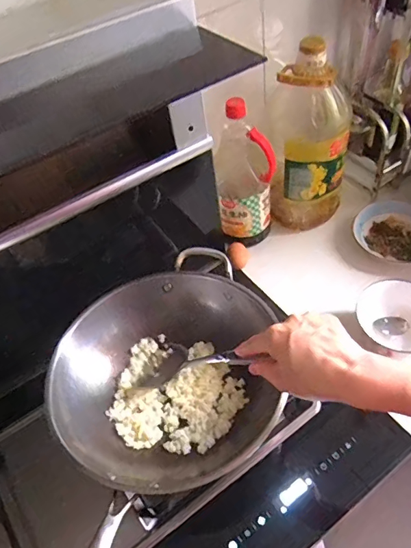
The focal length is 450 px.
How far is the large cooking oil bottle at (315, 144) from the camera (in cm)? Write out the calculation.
Edge pixels: (311, 34), (311, 228)
True span ≈ 35.7 cm
Span in pixels = 228 − 34 = 194 px
Depth = focal length × true span / span in pixels = 450 × 35.7 / 194 = 82.8 cm
